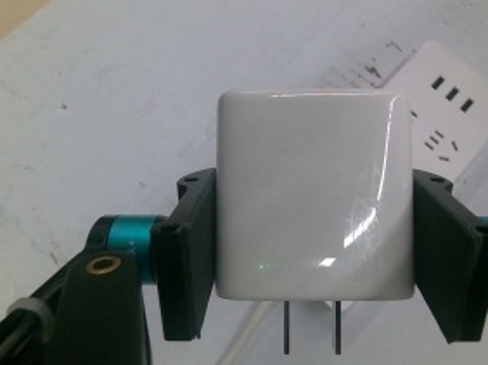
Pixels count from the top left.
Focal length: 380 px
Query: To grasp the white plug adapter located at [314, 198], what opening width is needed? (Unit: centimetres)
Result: 4.9 cm
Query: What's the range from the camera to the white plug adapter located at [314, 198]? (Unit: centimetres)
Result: 9.4 cm
